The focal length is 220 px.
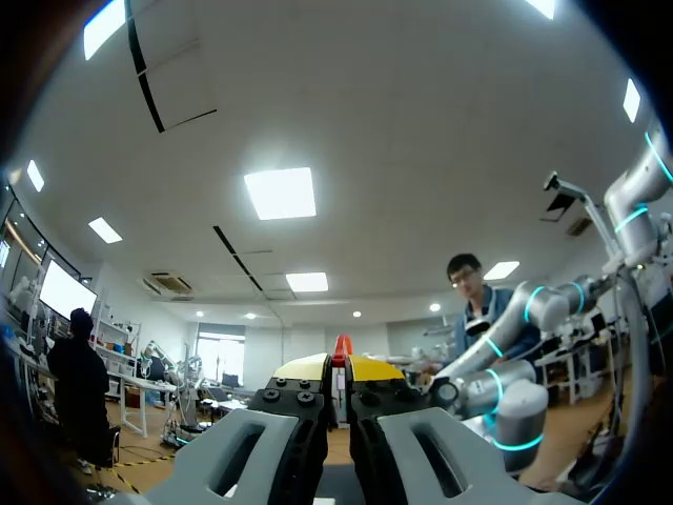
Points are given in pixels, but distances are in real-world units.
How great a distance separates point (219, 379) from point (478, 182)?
668.2 centimetres

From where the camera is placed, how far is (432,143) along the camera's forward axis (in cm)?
150.4

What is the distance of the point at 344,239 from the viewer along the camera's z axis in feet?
8.528

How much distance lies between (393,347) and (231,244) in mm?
4140

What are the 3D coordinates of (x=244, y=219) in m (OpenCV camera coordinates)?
(-1.031, -0.434, 2.182)

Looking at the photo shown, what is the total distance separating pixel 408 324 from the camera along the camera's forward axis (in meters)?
5.110

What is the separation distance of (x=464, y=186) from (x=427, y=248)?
1137 millimetres

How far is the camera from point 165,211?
6.181 ft

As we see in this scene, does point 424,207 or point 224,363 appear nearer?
point 424,207

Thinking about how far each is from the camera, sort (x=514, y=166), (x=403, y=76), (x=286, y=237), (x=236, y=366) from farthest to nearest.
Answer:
(x=236, y=366) > (x=286, y=237) > (x=514, y=166) > (x=403, y=76)

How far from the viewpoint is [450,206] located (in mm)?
2167

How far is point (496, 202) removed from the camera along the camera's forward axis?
2.056 metres

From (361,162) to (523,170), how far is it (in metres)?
1.737

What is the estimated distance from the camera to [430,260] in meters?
3.157

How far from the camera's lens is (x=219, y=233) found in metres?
2.313

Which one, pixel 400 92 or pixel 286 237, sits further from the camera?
pixel 286 237

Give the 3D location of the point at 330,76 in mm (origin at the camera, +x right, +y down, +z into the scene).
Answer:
(-69, -1161, 1050)

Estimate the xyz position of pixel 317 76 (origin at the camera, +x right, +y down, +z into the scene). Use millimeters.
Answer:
(-155, -1159, 1043)

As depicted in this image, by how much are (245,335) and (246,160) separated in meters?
4.934

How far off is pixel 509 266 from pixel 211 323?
291.90 inches

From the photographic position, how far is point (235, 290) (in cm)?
368.2

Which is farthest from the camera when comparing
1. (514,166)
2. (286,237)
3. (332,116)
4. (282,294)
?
(282,294)
